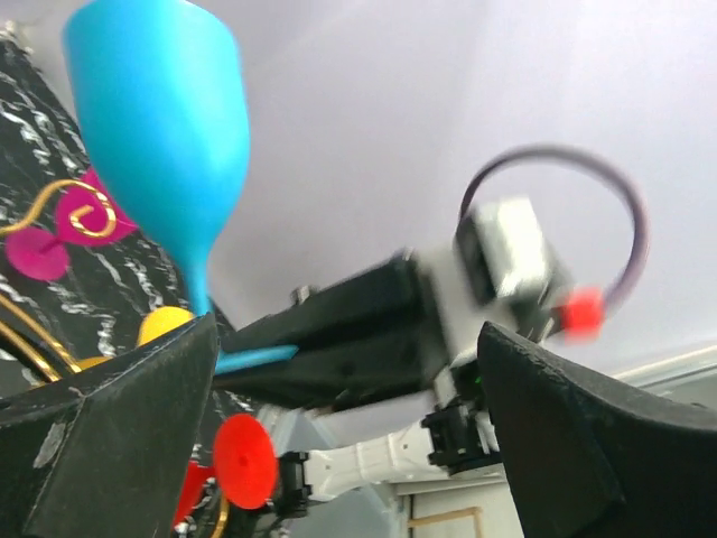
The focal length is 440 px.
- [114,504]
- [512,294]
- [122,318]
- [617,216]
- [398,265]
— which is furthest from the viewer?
[617,216]

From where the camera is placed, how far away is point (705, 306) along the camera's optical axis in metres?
0.740

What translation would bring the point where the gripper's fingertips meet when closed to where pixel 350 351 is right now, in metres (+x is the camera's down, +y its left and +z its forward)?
(0.020, -0.002, 0.064)

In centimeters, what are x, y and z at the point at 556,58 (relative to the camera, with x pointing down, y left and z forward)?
(-29.2, -28.3, 59.6)

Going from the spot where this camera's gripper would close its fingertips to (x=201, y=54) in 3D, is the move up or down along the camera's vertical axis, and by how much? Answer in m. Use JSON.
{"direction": "up", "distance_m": 0.118}

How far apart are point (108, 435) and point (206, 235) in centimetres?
13.2

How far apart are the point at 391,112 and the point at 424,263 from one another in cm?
49.9

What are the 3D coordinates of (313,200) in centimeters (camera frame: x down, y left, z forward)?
(-12.2, 6.3, 74.8)

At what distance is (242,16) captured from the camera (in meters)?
0.647

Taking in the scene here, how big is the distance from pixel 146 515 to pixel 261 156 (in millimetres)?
685

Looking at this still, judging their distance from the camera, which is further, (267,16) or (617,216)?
(617,216)

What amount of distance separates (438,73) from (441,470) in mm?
543

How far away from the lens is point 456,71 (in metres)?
0.623

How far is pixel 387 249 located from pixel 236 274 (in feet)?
0.953

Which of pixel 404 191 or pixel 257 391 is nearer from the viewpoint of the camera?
pixel 257 391

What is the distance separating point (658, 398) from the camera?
8.3 cm

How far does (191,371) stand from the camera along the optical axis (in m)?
0.125

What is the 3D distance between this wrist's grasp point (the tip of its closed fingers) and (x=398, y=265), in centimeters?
7.7

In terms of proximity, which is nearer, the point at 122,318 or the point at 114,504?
the point at 114,504

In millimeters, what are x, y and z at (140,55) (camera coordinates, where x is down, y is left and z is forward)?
(-91, 89, 183)

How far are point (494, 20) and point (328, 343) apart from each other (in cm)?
56.7

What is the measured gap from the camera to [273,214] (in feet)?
2.530

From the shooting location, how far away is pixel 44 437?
0.066 meters

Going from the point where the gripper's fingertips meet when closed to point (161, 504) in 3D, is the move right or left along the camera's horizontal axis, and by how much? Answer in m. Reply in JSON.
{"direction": "left", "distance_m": 0.044}

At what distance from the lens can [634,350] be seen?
2.609 ft

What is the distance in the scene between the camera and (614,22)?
1.865ft

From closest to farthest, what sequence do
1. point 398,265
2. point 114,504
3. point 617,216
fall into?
point 114,504
point 398,265
point 617,216
